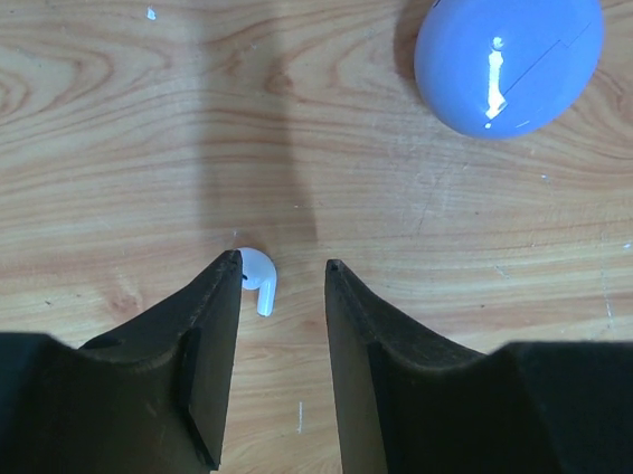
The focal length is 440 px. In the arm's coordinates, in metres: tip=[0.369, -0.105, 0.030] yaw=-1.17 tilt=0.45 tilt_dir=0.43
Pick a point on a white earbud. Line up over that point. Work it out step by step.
White earbud: at (258, 269)
Going straight down, the gripper lands at: (281, 239)
Error right in the picture: about -0.008 m
Error up in the picture: about -0.012 m
Picture right, in the arm's axes = (cos(yaw), sin(yaw)) = (cos(-1.17), sin(-1.17)) = (0.390, -0.921)
Picture up, in the arm's axes = (-sin(yaw), cos(yaw)) = (0.921, 0.390)
Move = error right * picture right + error up * picture up = -0.008 * (0.390, -0.921) + (-0.012) * (0.921, 0.390) = (-0.014, 0.003) m
New position = tip + move = (0.369, -0.105) + (-0.014, 0.003) = (0.355, -0.102) m
Length of the move = sqrt((-0.014)^2 + 0.003^2) = 0.014 m
Lined up before the move (within 0.02 m)? 0.014 < 0.02, so yes
